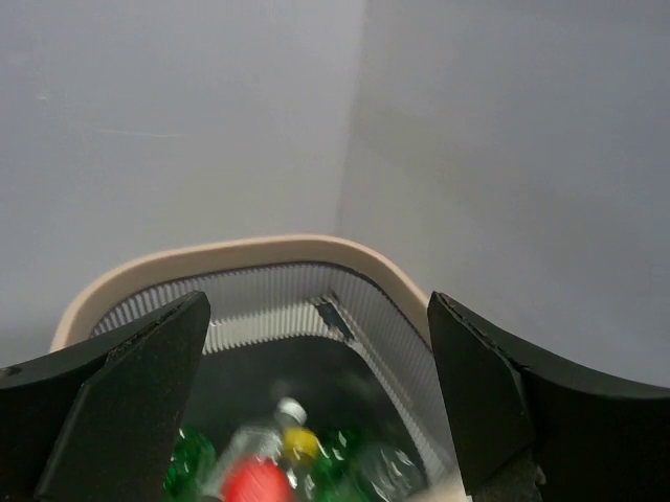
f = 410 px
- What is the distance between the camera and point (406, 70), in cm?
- Point (406, 70) sits about 52.6 centimeters away.
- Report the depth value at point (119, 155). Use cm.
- It's 54.5 centimeters away.
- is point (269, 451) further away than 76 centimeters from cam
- no
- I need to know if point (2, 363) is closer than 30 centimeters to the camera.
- no
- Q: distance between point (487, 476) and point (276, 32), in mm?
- roughly 588 millimeters
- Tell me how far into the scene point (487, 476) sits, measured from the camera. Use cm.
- The depth is 9.6 centimeters.
